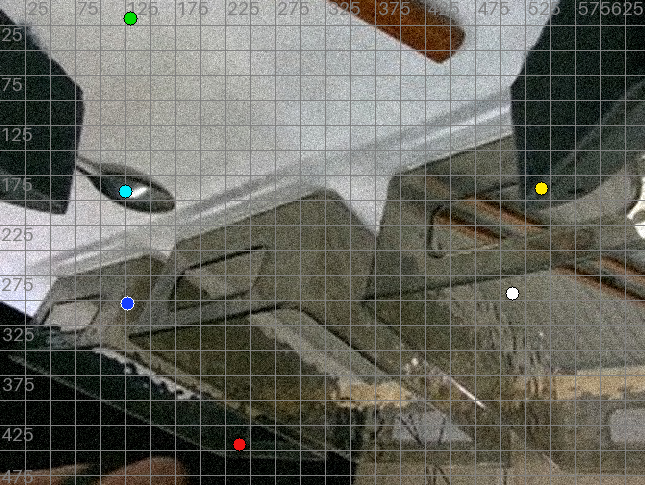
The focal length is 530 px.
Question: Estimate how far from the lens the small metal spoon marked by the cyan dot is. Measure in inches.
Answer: 13.4 inches

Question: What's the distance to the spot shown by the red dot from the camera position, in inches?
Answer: 23.9 inches

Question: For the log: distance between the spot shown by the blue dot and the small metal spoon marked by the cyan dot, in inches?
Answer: 3.5 inches

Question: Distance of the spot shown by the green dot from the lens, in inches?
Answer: 9.1 inches

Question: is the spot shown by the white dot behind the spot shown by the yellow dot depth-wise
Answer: yes

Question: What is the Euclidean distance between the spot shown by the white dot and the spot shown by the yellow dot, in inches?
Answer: 11.2 inches

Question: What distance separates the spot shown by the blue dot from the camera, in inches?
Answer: 15.1 inches

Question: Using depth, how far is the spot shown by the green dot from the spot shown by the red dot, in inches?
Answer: 19.5 inches

